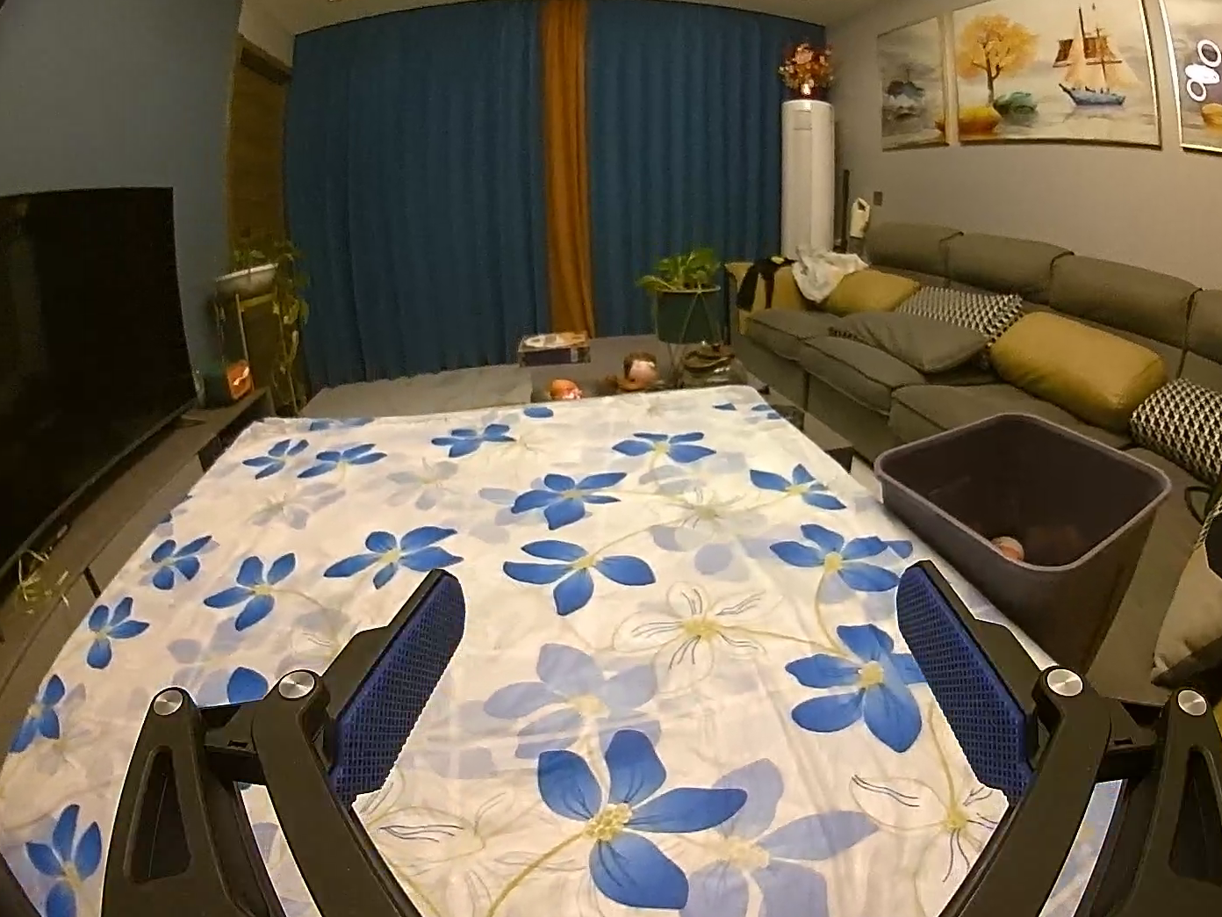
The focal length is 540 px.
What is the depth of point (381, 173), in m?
2.668
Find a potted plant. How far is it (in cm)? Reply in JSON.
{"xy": [685, 284], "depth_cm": 155.4}
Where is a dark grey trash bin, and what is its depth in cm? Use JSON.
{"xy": [1080, 501], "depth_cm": 44.5}
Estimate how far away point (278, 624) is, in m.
0.294
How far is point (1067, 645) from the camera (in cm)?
33.8
